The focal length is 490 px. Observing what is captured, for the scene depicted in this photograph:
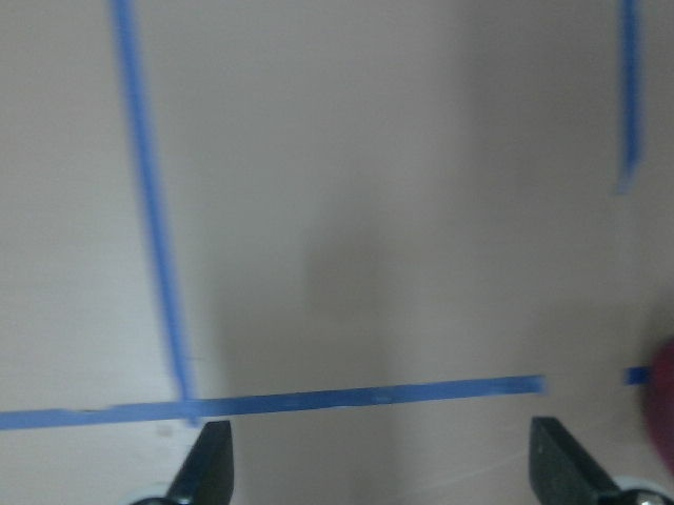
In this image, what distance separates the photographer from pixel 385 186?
24.8cm

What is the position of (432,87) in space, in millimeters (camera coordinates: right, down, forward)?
(46, -83, 242)

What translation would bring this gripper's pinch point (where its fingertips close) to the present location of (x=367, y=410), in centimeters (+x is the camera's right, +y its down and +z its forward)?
(0.2, 2.8, 10.6)

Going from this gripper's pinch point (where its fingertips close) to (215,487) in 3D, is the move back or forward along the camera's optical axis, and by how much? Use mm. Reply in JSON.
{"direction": "back", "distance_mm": 32}

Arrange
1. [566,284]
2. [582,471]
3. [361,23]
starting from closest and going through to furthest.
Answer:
[582,471] → [361,23] → [566,284]

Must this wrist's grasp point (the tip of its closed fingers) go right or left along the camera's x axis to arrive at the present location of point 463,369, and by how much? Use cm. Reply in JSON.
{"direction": "right", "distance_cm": 5.5}

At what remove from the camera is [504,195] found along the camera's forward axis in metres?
0.251

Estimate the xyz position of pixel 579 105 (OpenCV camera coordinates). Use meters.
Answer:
(0.121, -0.075, 0.245)

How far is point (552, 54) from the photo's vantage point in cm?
24.1

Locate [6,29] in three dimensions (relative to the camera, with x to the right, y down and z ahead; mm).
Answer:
(-159, -107, 231)

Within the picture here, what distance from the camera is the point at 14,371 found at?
0.257m

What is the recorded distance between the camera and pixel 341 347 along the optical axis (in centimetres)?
26.0

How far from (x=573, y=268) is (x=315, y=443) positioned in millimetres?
167

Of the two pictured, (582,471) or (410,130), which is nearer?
(582,471)

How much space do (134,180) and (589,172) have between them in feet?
0.757

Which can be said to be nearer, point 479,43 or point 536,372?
point 479,43

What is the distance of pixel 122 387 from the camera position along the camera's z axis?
260mm

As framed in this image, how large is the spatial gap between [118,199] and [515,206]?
0.202 meters

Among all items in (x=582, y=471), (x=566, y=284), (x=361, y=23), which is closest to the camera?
(x=582, y=471)

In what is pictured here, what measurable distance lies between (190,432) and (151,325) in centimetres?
6.3

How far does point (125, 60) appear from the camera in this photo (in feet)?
0.772

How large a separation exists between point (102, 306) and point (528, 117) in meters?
0.238

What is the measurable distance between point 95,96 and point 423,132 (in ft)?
0.531

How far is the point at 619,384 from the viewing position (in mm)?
268

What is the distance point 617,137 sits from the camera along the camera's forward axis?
0.815 ft

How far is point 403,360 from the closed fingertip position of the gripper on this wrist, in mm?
104
